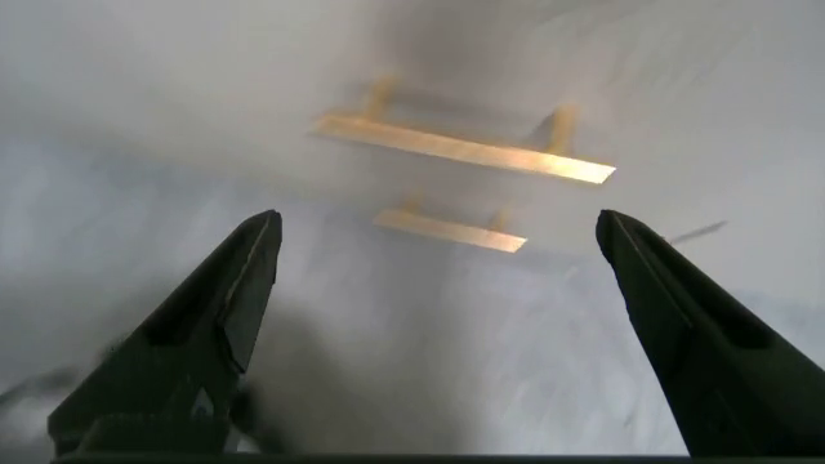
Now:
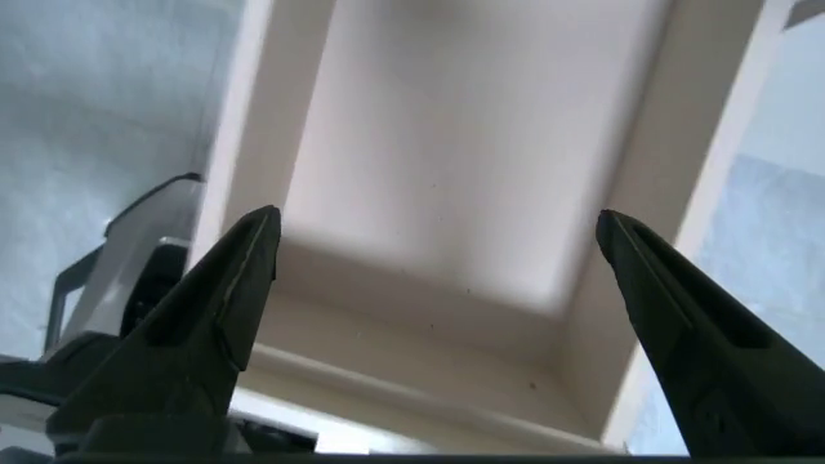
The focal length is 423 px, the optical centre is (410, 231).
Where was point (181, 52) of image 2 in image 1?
[107, 216]
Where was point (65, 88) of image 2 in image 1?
out of view
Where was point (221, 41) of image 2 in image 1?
[154, 203]
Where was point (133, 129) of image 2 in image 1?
[37, 308]
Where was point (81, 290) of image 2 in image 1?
out of view
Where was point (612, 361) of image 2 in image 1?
out of view
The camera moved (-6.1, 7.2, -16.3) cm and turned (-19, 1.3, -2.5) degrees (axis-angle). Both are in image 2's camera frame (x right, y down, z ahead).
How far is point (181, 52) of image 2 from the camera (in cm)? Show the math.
Same point in image 1: (107, 216)
Lens distortion: small
With the camera's turn undone = (107, 216) rotated by (19, -1.3, 2.5) degrees = (72, 51)
Parallax in x = 72 - 181 = -109 px
Pixels from centre = 72 - 410 = -338 px
Depth = (focal length * move right - pixels from centre * move ahead) / parallax = (423 * (-6.1) - (-338) * (-16.3)) / (-109) = (-2580.3 - 5509.4) / (-109) = -8089.7 / (-109) = 74.2 cm
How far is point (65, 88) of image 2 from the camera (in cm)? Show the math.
Same point in image 1: out of view, so can't triangulate
Estimated depth ≈ 78.2 cm
